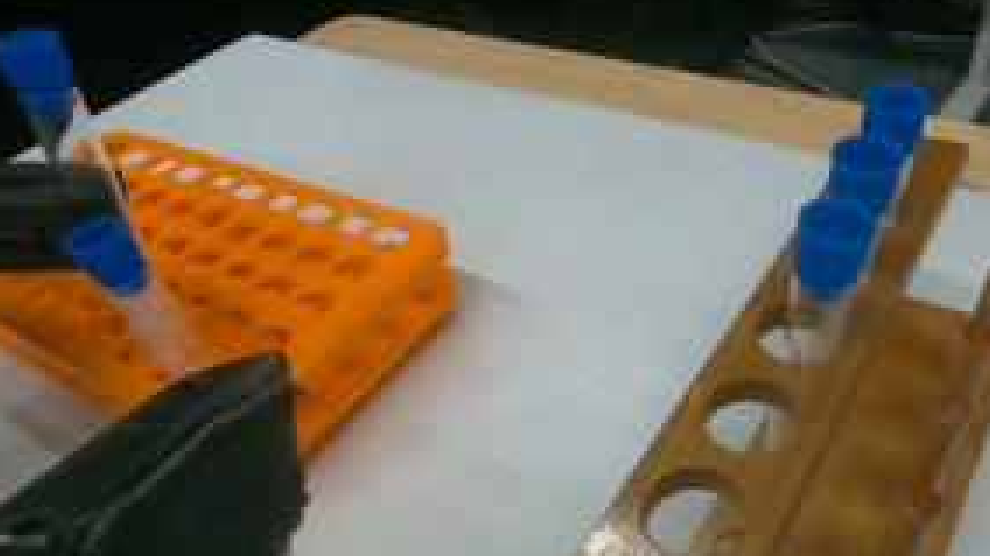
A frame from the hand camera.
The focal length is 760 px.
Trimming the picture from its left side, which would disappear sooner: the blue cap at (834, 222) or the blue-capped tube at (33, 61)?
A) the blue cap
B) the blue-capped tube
B
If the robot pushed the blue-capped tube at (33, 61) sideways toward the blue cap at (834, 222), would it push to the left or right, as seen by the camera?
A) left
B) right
B
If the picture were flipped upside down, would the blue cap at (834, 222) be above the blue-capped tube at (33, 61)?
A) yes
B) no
A
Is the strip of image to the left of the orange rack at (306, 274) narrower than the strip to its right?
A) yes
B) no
A
